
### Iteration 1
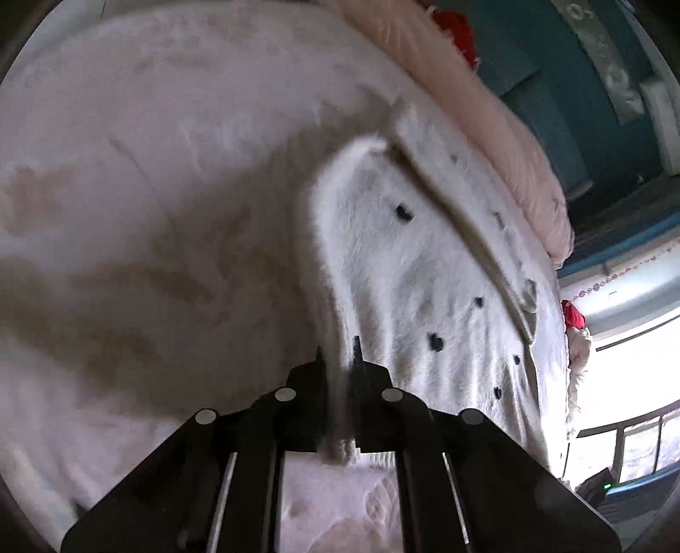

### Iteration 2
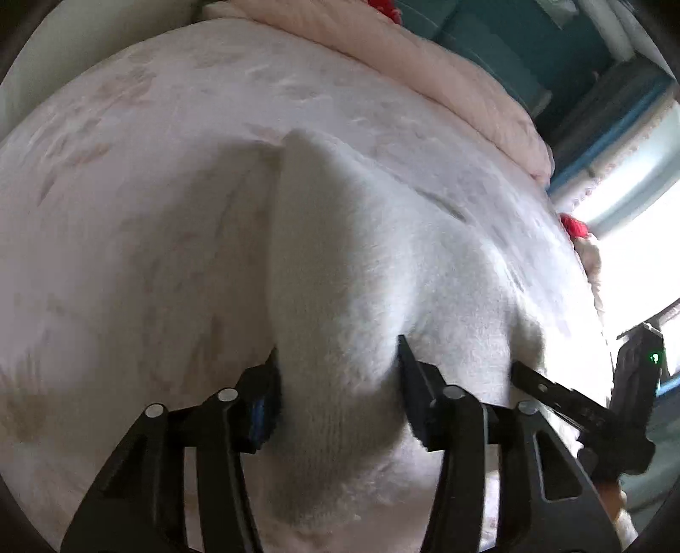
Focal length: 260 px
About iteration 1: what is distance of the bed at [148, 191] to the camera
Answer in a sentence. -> The z-distance from the camera to the bed at [148, 191] is 4.9 inches.
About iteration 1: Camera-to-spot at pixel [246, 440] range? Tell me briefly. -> The spot at pixel [246, 440] sits 2.3 inches from the camera.
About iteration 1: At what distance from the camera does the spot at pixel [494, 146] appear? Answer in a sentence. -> The range from the camera to the spot at pixel [494, 146] is 29.6 inches.
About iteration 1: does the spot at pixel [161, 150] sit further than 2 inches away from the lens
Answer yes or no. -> Yes.
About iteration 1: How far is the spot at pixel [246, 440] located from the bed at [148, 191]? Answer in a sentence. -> In the real scene, the spot at pixel [246, 440] and the bed at [148, 191] are separated by 6.0 inches, point to point.
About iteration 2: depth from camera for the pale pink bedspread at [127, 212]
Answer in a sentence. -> Relative to the camera, the pale pink bedspread at [127, 212] sits at a depth of 4.8 inches.
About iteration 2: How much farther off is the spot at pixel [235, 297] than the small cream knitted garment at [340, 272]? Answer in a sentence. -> The depth offset of the spot at pixel [235, 297] relative to the small cream knitted garment at [340, 272] is 1.1 inches.
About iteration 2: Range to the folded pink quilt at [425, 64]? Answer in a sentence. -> The folded pink quilt at [425, 64] has a depth from the camera of 23.4 inches.
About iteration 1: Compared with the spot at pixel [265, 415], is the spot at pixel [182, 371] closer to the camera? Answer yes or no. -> No.
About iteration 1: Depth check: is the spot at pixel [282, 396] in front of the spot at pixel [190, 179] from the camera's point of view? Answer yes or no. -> Yes.
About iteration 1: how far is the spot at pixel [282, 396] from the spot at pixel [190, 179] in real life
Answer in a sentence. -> The vector from the spot at pixel [190, 179] to the spot at pixel [282, 396] has a length of 5.9 inches.
